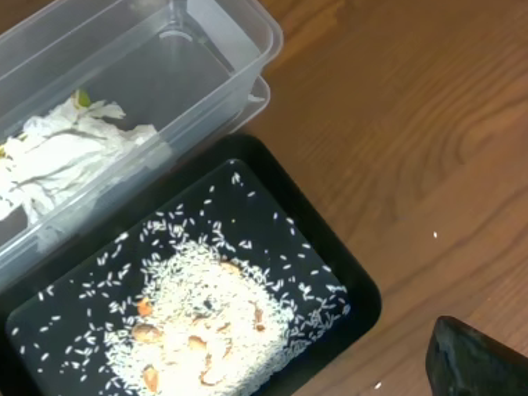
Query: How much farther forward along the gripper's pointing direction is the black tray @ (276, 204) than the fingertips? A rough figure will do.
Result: 29 centimeters
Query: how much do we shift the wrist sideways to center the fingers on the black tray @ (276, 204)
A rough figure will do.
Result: 7 centimeters right
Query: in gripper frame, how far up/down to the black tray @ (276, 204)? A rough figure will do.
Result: 11 centimeters down
